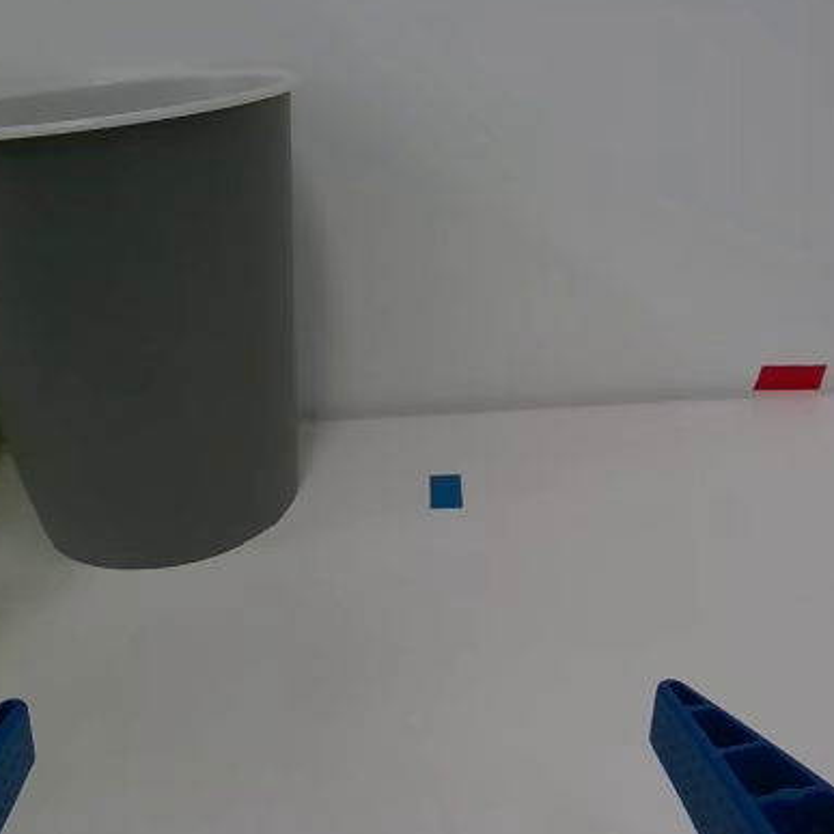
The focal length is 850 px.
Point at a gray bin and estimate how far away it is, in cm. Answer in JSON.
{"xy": [130, 341], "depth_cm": 40.7}
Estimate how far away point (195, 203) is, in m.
0.375
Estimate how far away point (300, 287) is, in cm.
57.0
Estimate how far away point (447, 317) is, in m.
0.573
